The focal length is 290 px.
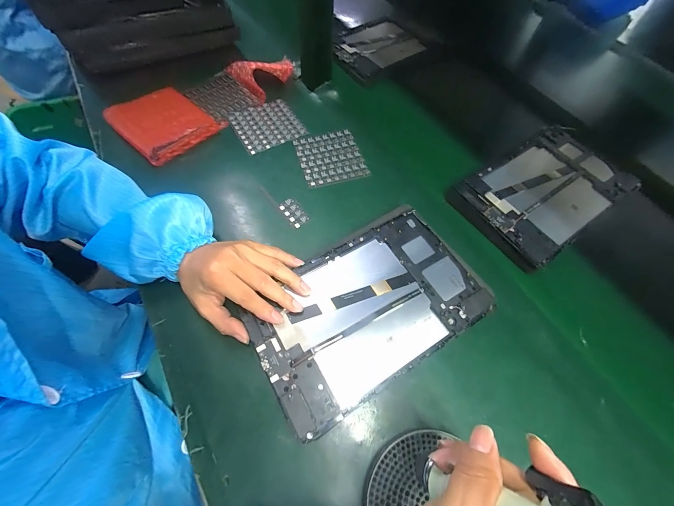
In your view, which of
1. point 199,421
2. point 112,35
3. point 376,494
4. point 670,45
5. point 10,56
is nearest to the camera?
point 376,494

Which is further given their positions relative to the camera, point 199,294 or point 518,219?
point 518,219

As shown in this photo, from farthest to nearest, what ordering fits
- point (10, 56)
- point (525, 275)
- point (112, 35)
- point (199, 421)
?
1. point (10, 56)
2. point (112, 35)
3. point (525, 275)
4. point (199, 421)

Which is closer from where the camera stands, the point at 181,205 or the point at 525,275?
the point at 181,205

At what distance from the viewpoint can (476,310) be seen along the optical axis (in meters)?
0.30

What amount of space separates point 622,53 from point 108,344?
3.726ft

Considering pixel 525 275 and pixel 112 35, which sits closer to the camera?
pixel 525 275

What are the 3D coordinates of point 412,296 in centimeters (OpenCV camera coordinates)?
(8.1, 4.6, 30.7)

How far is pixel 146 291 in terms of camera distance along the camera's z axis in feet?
1.05

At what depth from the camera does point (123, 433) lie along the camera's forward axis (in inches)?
11.31

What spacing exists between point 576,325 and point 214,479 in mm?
414

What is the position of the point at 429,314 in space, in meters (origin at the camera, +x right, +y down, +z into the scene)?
(0.098, 0.065, 0.302)

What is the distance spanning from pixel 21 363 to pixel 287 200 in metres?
0.29

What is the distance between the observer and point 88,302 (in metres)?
0.32

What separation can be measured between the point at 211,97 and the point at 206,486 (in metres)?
0.54

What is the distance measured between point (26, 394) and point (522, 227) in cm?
50.2

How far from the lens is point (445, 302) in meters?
0.31

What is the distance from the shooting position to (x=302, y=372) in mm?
268

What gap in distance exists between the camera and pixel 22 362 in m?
0.20

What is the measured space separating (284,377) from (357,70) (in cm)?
54.7

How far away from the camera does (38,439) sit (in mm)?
215

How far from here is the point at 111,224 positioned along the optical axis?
29.7cm

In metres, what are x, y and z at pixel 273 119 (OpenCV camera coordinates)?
(-0.104, -0.221, 0.473)
